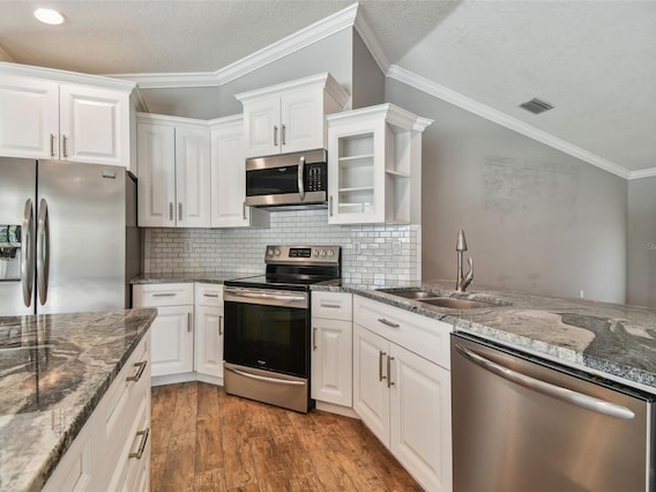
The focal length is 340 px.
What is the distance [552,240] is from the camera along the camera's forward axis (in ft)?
15.2

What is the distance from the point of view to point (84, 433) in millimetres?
624

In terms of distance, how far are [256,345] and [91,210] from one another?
5.16ft

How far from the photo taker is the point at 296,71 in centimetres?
304

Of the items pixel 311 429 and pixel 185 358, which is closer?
pixel 311 429

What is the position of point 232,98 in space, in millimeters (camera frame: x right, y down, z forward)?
(-1001, -1541, 3504)

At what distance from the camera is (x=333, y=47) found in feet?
9.24

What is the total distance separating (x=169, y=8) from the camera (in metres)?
2.50

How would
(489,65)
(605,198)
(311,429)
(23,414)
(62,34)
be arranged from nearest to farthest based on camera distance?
1. (23,414)
2. (311,429)
3. (62,34)
4. (489,65)
5. (605,198)

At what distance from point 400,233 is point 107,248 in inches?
87.4

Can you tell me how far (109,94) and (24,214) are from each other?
3.69ft

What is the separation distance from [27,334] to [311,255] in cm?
209

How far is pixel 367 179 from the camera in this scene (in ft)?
8.99

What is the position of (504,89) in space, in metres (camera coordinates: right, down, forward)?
(1.87, -1.67, 3.65)

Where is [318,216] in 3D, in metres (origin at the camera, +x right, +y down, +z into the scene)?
(-0.09, -0.26, 3.00)

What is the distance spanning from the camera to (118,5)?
7.99 feet

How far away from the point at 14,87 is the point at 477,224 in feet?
14.9

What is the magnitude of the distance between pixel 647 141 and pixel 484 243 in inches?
99.1

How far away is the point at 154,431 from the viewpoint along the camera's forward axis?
84.8 inches

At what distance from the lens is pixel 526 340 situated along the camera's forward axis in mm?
1054

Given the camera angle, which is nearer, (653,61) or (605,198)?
(653,61)

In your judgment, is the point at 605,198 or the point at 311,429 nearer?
the point at 311,429

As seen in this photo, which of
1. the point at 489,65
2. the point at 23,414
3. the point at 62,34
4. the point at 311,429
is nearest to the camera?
the point at 23,414
